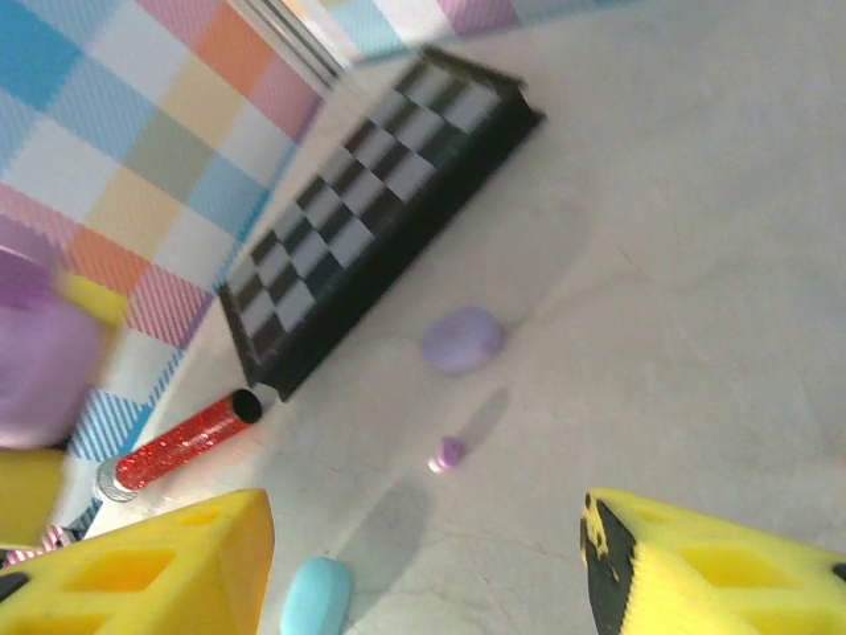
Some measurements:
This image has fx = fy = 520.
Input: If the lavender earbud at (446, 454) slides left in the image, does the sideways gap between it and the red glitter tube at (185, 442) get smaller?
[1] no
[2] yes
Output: [2] yes
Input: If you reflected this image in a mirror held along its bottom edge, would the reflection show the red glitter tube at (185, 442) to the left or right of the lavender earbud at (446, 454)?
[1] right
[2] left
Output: [2] left
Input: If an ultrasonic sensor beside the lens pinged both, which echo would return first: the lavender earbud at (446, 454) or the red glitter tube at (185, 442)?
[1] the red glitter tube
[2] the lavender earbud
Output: [2] the lavender earbud
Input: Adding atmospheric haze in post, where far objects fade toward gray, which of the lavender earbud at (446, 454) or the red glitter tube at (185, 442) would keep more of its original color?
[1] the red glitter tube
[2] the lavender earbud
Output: [2] the lavender earbud
